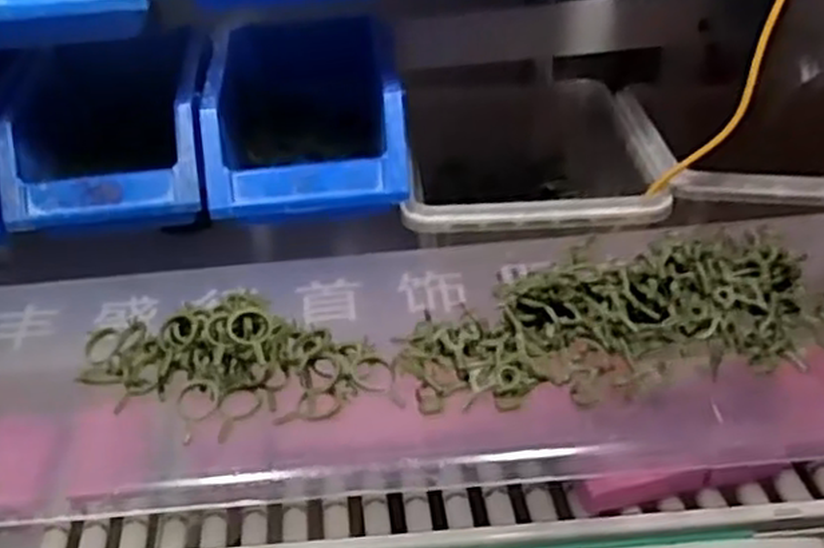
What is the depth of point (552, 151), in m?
0.555
